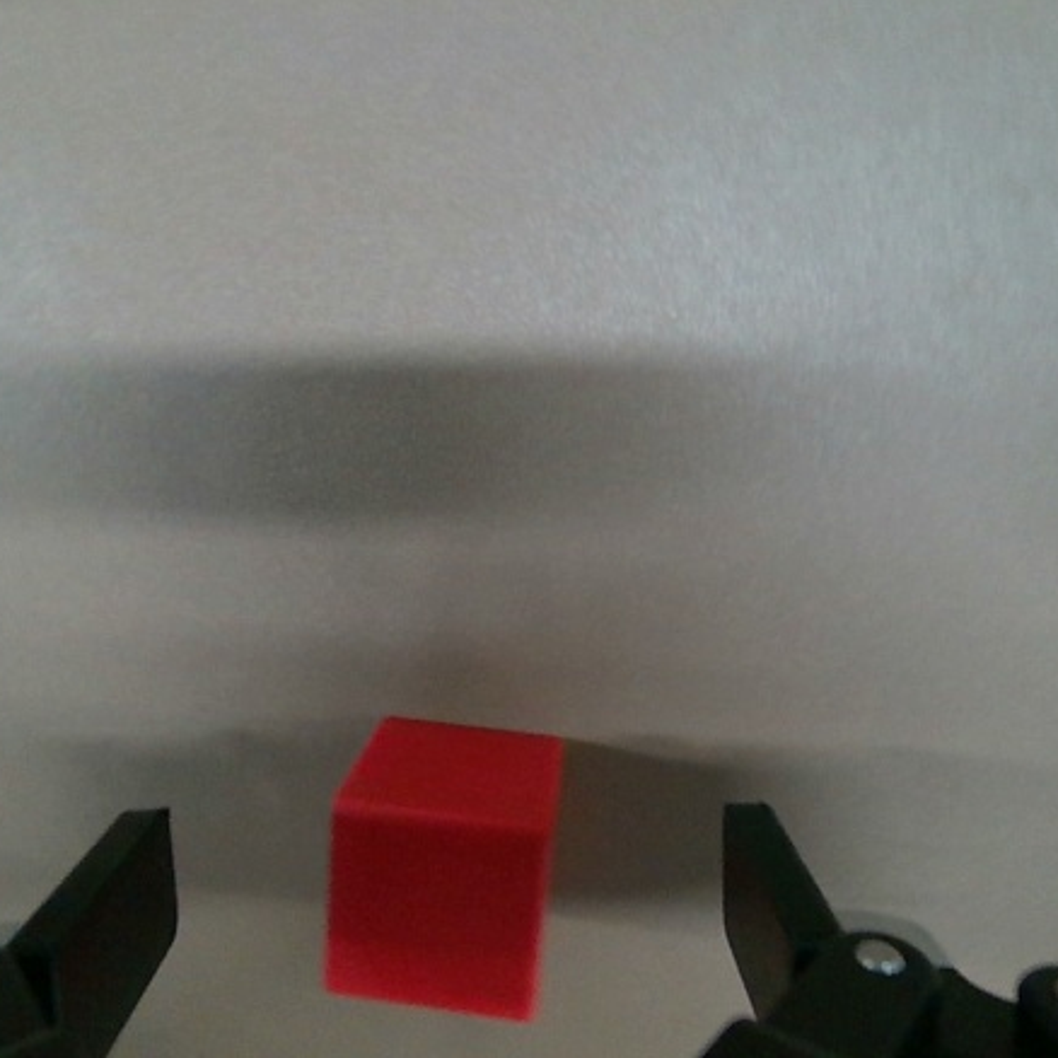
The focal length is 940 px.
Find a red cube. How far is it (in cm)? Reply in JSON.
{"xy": [448, 899], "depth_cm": 14.2}
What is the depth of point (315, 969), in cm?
18.5
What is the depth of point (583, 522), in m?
0.164
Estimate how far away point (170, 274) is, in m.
0.166
